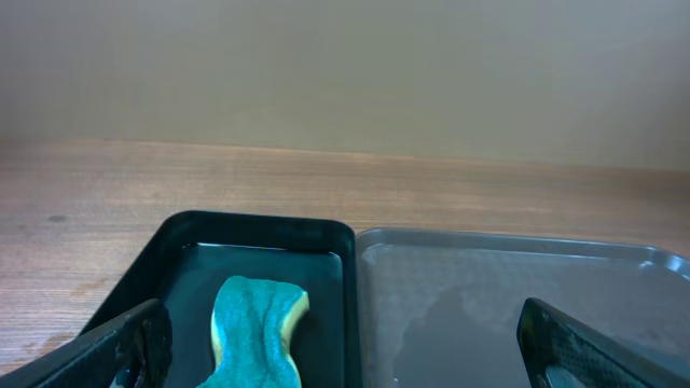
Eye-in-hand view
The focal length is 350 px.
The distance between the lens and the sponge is 26 cm.
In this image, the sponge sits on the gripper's left.
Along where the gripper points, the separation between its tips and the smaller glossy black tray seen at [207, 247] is 23 cm.
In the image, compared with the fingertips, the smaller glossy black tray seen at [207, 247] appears higher.
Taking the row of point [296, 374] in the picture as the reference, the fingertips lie above it.
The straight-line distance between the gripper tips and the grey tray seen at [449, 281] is 29 cm.
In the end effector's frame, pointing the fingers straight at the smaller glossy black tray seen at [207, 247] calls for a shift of 14 cm to the left and 14 cm down.
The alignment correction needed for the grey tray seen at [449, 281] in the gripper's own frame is 10 cm to the right and 16 cm down.
